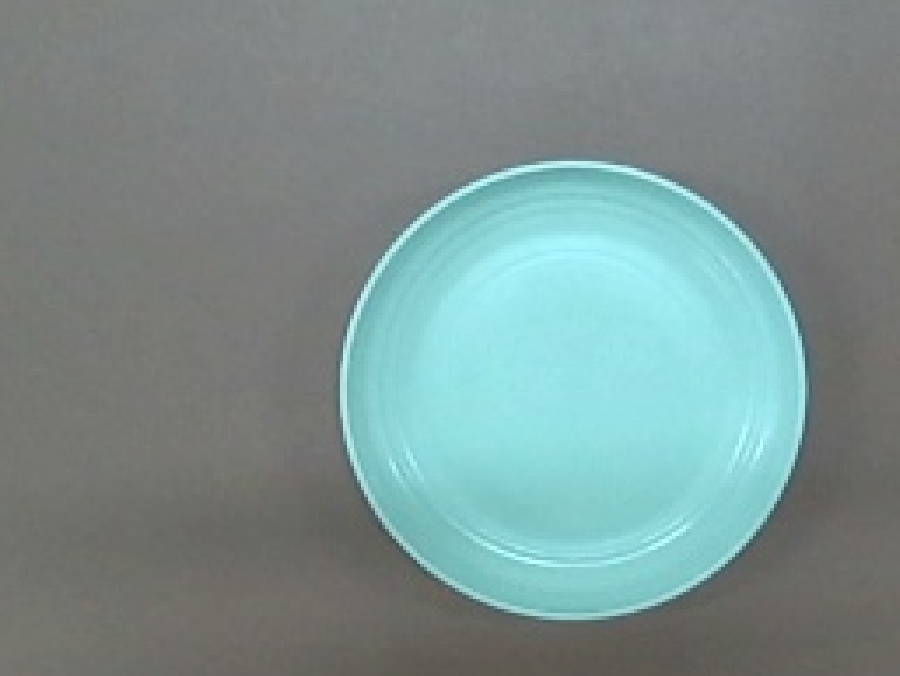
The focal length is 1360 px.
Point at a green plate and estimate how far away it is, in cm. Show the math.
Location: (576, 390)
Edges: (341, 390), (807, 390)
Apparent span = 807 − 341 = 466 px
Actual span ≈ 19.8 cm
Distance from the camera = focal length × actual span / apparent span = 1360 × 19.8 / 466 = 57.8 cm
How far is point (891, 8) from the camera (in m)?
0.575
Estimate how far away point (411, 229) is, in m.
0.562
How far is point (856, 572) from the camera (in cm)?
61.6
